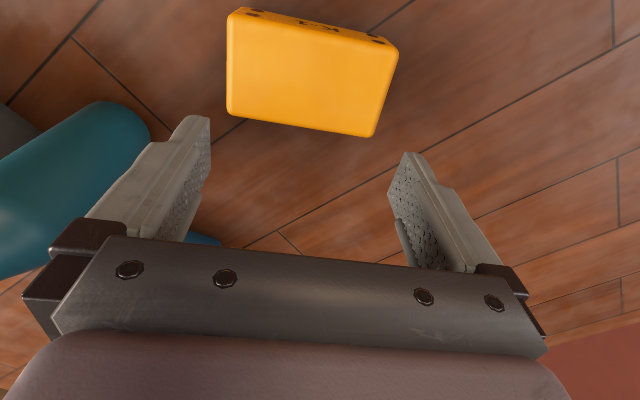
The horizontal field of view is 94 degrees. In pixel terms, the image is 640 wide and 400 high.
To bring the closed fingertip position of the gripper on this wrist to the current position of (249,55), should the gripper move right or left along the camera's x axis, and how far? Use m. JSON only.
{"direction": "left", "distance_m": 0.042}

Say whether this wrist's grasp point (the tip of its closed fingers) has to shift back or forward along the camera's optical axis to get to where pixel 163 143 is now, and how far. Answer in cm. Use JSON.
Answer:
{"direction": "back", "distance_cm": 4.2}

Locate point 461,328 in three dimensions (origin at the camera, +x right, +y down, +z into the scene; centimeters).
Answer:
(3.0, 2.7, 6.2)

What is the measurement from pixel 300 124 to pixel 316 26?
0.228 ft

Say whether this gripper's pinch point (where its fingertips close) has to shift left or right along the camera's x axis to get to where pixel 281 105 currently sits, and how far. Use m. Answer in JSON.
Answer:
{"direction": "left", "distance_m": 0.023}

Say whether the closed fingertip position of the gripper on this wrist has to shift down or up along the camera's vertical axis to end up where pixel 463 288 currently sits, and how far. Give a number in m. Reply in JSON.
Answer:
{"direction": "down", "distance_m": 0.042}

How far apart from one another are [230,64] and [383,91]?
112 millimetres

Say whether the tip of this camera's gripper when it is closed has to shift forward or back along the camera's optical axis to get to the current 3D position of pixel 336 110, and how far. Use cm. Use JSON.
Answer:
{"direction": "forward", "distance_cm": 7.7}

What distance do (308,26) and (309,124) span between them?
0.221 feet

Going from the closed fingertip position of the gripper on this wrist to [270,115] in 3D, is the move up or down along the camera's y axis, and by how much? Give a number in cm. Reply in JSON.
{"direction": "up", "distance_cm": 4.5}

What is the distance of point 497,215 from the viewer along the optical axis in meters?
0.37

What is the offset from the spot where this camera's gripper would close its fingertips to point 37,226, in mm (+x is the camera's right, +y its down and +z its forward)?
(-153, 36, 16)

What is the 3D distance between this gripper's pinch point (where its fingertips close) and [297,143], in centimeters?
15.4

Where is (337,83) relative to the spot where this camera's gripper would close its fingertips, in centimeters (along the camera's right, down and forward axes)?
(1.9, -6.4, 6.5)

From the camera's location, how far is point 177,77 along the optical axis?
257mm

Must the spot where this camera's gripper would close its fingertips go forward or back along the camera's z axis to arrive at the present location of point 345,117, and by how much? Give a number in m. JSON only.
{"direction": "forward", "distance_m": 0.081}

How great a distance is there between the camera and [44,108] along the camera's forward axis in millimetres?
269

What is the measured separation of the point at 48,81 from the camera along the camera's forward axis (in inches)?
10.05

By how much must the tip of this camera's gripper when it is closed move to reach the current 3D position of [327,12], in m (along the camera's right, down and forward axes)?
(0.012, -0.126, 0.080)

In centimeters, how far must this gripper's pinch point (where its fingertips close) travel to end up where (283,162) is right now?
16.6
